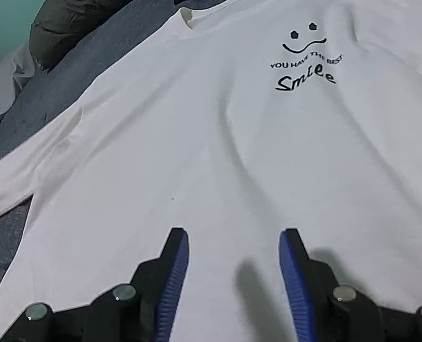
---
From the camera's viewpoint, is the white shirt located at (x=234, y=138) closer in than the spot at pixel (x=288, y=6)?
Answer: Yes
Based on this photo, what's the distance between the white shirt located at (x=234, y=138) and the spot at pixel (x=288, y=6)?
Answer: 0.181 meters
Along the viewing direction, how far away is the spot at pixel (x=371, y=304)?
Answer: 0.071 meters
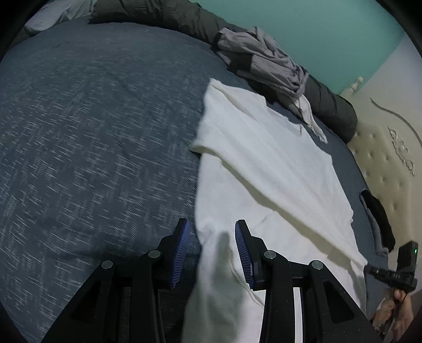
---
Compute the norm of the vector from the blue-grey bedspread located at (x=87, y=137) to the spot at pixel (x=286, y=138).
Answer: 0.364 meters
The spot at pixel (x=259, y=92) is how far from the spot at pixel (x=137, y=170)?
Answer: 0.446 meters
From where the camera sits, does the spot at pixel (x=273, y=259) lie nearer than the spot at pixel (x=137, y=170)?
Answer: Yes
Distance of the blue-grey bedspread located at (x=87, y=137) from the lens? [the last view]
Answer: 0.122 meters
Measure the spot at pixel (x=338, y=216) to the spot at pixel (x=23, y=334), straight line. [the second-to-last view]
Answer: 0.132 meters
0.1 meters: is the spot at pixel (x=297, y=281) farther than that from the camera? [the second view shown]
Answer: No
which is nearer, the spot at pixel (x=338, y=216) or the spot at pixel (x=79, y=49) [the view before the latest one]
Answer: The spot at pixel (x=338, y=216)
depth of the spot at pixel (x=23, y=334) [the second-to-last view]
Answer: 0.062 meters
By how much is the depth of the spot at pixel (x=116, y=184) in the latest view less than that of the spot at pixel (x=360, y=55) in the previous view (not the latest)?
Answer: 0.052 meters
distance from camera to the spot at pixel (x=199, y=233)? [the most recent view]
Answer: 0.142 meters
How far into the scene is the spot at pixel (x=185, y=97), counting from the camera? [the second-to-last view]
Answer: 0.265 meters
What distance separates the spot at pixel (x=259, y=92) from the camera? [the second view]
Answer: 0.431 meters
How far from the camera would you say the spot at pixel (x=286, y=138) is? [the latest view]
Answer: 0.331 meters
